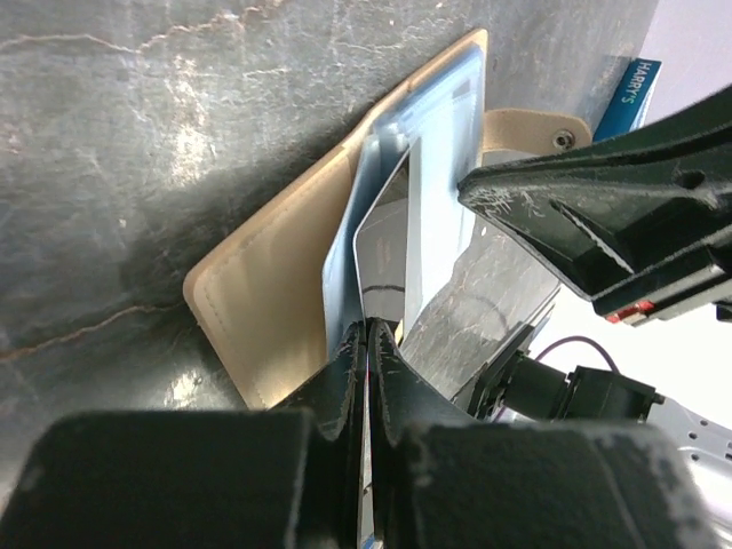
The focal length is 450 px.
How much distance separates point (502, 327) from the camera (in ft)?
1.474

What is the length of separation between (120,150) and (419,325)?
7.28 inches

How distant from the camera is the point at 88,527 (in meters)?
0.029

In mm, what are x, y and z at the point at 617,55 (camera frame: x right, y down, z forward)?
(252, -228, 458)

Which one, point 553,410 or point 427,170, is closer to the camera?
point 427,170

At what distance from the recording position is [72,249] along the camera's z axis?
80 mm

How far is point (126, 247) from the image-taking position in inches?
3.46

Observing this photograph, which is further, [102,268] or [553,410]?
[553,410]

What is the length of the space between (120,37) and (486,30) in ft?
0.518

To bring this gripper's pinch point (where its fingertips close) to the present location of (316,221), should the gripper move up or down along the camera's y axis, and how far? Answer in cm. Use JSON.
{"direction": "up", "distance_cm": 3.5}

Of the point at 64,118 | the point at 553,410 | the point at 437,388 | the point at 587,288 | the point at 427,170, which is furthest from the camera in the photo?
the point at 553,410

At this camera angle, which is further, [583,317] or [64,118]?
[583,317]

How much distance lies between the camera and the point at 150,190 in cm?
8.8

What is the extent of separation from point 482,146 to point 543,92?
110 mm

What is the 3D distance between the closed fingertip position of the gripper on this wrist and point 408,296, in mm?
41

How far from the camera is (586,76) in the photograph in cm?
37.3

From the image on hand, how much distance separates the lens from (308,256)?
0.128 meters

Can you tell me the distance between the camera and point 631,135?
0.175 metres

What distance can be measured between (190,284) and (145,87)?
0.039 metres

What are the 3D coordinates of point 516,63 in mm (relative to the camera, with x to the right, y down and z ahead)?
(74, -109, 228)

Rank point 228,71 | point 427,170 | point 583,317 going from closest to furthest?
point 228,71, point 427,170, point 583,317

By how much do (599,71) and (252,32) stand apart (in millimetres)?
421

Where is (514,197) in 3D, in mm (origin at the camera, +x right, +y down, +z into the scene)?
(57, -32, 180)

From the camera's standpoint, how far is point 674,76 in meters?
0.609

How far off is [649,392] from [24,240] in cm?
49.7

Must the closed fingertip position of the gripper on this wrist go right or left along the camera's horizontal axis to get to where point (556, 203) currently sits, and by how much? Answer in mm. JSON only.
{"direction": "right", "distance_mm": 76}

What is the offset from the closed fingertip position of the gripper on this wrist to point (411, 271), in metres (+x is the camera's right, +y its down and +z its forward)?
(0.017, -0.021, 0.030)
